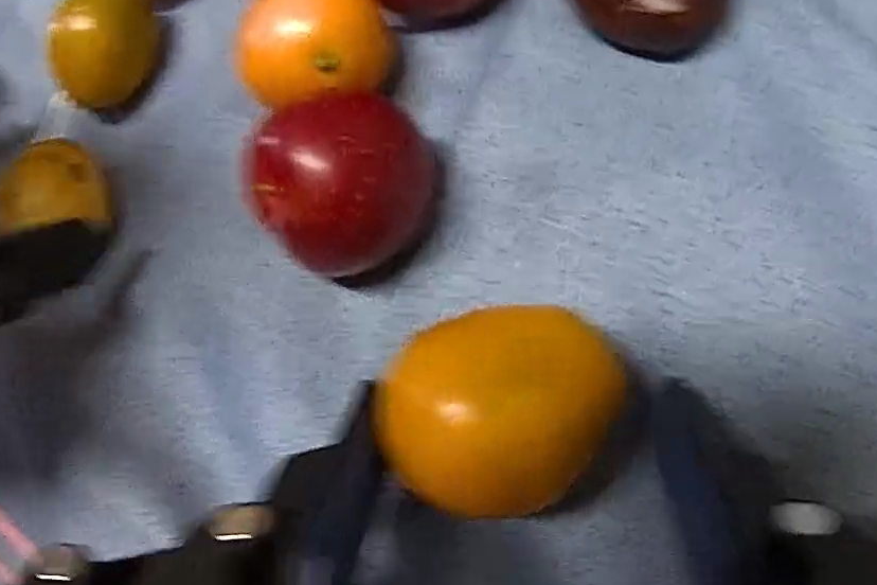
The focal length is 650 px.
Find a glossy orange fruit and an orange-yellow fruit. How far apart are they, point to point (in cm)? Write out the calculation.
Glossy orange fruit: pixel (314, 34), depth ~ 13.4 cm
Orange-yellow fruit: pixel (496, 407), depth ~ 9.8 cm
Offset across the image ~ 8.2 cm
Depth offset = 13.4 - 9.8 = 3.6 cm
Straight-line distance = sqrt(offset across the image**2 + depth offset**2) = sqrt(8.2**2 + 3.6**2) = 9.0 cm
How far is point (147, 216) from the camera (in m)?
0.157
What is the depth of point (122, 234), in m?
0.156
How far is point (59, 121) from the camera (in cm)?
17.9
